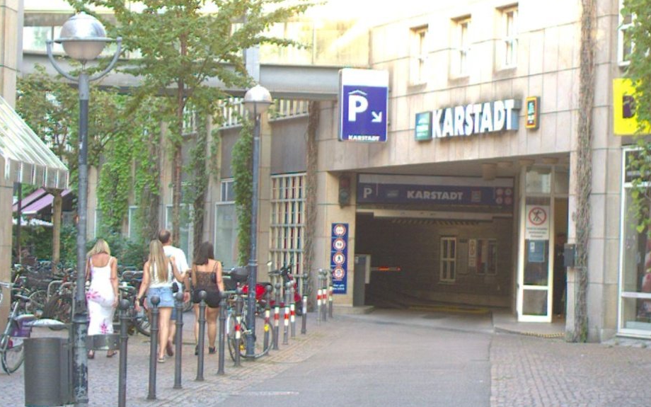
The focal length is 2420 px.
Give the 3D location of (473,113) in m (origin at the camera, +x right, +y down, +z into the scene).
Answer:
(2.88, -1.73, 47.38)

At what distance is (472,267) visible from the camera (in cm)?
6213

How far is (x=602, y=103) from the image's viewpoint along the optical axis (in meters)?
41.4

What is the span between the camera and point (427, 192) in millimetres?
55611

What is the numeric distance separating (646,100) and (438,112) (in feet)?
48.4

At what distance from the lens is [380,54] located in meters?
53.3

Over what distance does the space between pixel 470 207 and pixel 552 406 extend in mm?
32289

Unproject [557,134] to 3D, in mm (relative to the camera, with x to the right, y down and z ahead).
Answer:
(4144, -1217, 43633)

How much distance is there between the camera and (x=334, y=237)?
56.1 metres

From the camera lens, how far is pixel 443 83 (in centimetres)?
4975

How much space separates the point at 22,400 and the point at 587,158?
21935mm

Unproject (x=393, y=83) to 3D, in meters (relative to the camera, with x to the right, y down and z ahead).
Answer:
(1.41, -2.51, 51.05)

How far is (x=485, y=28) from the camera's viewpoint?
1892 inches

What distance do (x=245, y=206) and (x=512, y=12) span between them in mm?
19760

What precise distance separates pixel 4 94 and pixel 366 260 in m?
21.8

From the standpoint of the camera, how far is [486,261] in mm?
60848

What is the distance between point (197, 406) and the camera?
24271 millimetres

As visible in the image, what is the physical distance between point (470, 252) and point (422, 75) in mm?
12218
